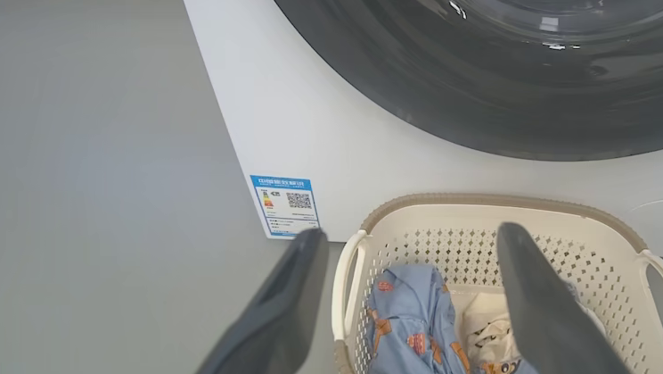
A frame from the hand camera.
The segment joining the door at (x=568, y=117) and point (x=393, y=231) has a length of twenty-one centimetres.
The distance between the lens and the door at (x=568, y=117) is thirty-two centimetres.
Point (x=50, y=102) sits eighty-five centimetres from the camera.
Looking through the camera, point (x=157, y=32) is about ninety-nine centimetres away.
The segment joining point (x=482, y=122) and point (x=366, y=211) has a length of twenty centimetres.
